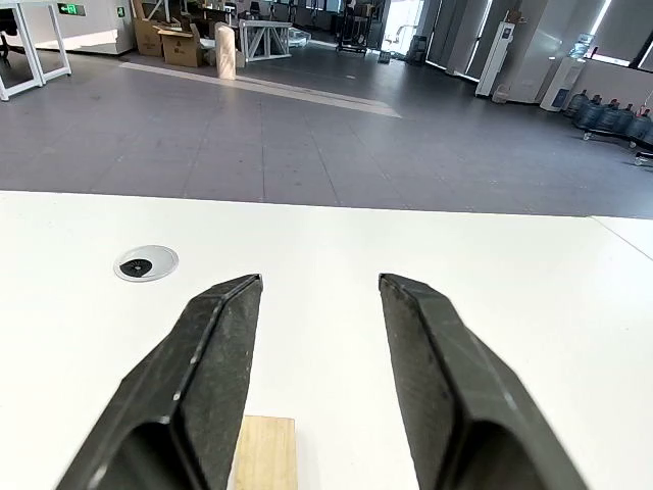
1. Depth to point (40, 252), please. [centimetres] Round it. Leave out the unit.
29
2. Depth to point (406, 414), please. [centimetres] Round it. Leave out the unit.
7
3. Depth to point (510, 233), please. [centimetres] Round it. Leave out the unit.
43
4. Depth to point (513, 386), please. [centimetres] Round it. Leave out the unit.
6
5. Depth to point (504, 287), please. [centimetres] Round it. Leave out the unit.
34
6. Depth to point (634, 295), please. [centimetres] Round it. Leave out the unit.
36
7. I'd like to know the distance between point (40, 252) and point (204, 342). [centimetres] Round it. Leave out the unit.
33
